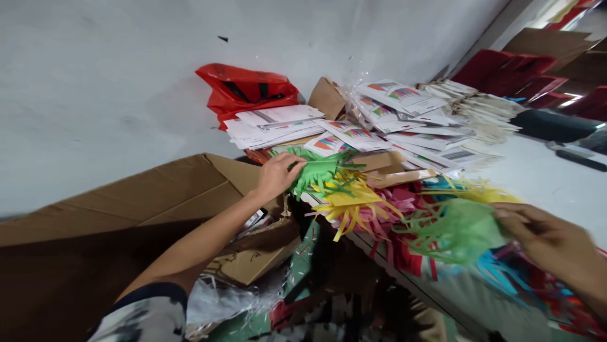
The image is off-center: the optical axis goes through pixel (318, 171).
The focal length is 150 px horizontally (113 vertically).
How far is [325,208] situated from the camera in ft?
1.269

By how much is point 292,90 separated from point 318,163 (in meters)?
0.498

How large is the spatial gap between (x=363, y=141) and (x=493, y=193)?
1.180 feet

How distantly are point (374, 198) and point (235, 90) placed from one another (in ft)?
1.971

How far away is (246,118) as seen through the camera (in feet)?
1.687

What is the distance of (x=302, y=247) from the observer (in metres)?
1.027

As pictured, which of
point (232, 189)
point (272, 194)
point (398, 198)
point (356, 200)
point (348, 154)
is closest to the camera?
point (272, 194)

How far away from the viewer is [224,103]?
0.466m

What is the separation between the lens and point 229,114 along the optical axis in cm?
51.1

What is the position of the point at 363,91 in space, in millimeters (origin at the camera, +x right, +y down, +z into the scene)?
(154, -363, 510)

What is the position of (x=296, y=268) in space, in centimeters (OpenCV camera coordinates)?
(-14.5, 81.5, 95.3)

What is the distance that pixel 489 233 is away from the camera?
246mm

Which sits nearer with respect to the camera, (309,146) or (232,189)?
(309,146)

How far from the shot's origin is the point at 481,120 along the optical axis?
0.627 meters

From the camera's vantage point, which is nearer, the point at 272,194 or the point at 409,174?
the point at 272,194

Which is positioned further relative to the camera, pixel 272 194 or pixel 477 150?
pixel 477 150

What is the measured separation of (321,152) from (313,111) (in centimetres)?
26.2

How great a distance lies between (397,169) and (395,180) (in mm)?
148

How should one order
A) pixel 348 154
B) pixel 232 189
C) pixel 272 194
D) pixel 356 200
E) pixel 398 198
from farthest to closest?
pixel 232 189
pixel 348 154
pixel 398 198
pixel 356 200
pixel 272 194

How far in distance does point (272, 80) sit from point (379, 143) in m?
0.424

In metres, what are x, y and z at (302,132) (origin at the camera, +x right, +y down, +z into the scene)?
(-0.060, -0.189, 0.544)

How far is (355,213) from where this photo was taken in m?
0.340

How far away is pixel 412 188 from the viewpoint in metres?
0.440
